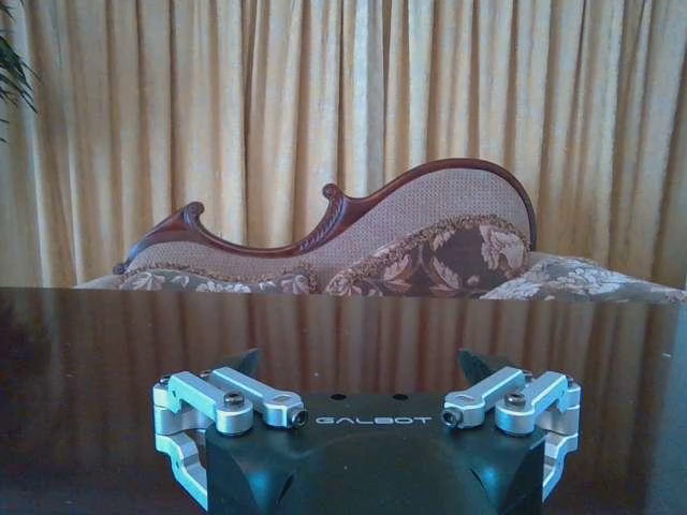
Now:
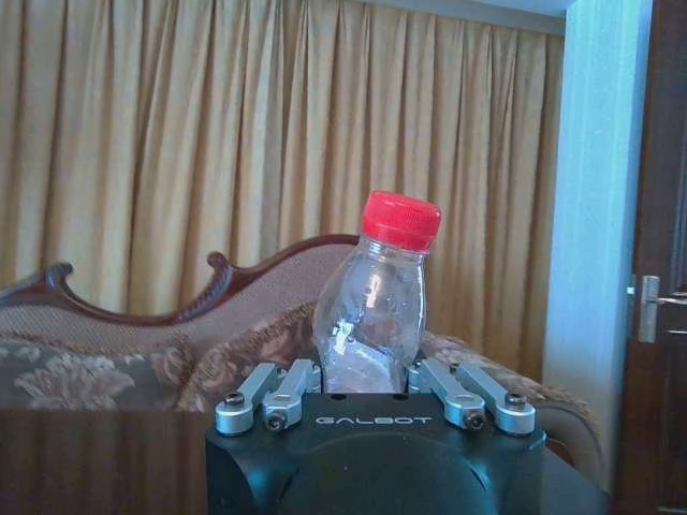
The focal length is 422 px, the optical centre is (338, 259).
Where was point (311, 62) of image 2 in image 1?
out of view
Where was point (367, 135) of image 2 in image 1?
[474, 52]
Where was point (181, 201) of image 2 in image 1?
[289, 139]
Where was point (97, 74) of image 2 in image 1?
[203, 21]
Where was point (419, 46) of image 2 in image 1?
out of view
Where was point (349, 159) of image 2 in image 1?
[455, 80]
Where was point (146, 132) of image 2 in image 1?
[251, 74]
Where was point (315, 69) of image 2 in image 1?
out of view
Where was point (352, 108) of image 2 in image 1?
[457, 23]
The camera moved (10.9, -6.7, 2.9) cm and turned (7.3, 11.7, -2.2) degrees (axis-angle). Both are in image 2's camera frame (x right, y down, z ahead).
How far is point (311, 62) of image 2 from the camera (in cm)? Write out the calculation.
Match in image 1: out of view, so can't triangulate
Depth ≈ 222.0 cm
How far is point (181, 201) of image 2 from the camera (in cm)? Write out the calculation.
Match in image 1: (289, 139)
Lens distortion: small
Corrected for the turn = (289, 139) rotated by (-7.3, -11.7, 2.2) degrees = (205, 188)
Parallax in x = 205 - 181 = 24 px
Pixels from centre = 205 - 338 = -133 px
Depth = (focal length · move right - pixels from centre · move ahead) / parallax = (422 · 10.9 - (-133) · 2.9) / 24 = (4599.8 - (-385.7)) / 24 = 4985.5 / 24 = 207.7 cm
